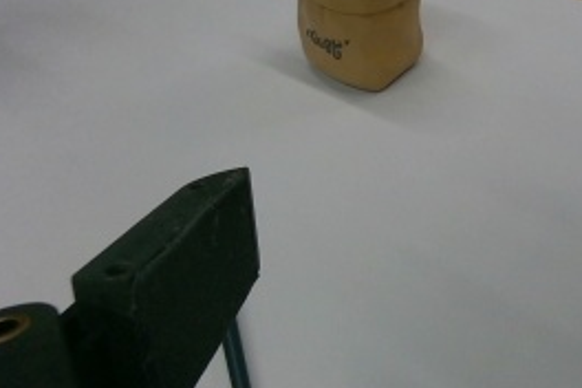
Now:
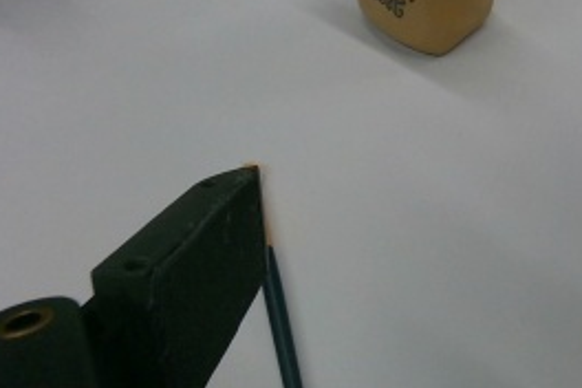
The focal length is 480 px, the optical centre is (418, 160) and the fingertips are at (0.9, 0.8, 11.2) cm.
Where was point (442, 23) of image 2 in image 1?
[376, 61]
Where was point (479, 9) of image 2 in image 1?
[409, 48]
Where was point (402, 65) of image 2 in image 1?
[344, 101]
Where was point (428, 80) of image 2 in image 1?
[369, 113]
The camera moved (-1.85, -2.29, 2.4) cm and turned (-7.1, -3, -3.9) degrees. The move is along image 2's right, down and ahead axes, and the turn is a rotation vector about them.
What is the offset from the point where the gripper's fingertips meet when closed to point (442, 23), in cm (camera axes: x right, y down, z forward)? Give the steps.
In image 1: (376, 61)
Lens distortion: small
Corrected for the turn = (376, 61) rotated by (7.1, 3, 3.9) degrees = (409, -4)
Disparity in x = 409 - 442 = -33 px
Pixels from centre = 409 - 418 = -9 px
Depth = (focal length · move right - pixels from centre · move ahead) / disparity = (480 · (-1.85) - (-9) · 2.4) / (-33) = (-888 - (-21.6)) / (-33) = -866.4 / (-33) = 26.3 cm
Right of the camera = (x - centre x) · depth / focal length = (442 - 418) · 26.3 / 480 = 1.3 cm
Down from the camera = (y - centre y) · depth / focal length = (23 - 160) · 26.3 / 480 = -7.5 cm
Offset = (right, down, depth) - fingertips = (1.3, -7.5, 26.3) - (0.9, 0.8, 11.2) = (0.4, -8.3, 15.1) cm
Between the fingers? no
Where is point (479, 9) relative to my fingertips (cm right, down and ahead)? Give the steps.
In image 1: (409, 48)
Lens distortion: small
Corrected for the turn = (409, 48) rotated by (7.1, 3, 3.9) degrees = (444, -17)
Disparity in x = 444 - 479 = -35 px
Pixels from centre = 444 - 418 = 26 px
Depth = (focal length · move right - pixels from centre · move ahead) / disparity = (480 · (-1.85) - 26 · 2.4) / (-35) = (-888 - 62.4) / (-35) = -950.4 / (-35) = 27.2 cm
Right of the camera = (x - centre x) · depth / focal length = (479 - 418) · 27.2 / 480 = 3.5 cm
Down from the camera = (y - centre y) · depth / focal length = (9 - 160) · 27.2 / 480 = -8.6 cm
Offset = (right, down, depth) - fingertips = (3.5, -8.6, 27.2) - (0.9, 0.8, 11.2) = (2.6, -9.4, 16.0) cm
Between the fingers? no
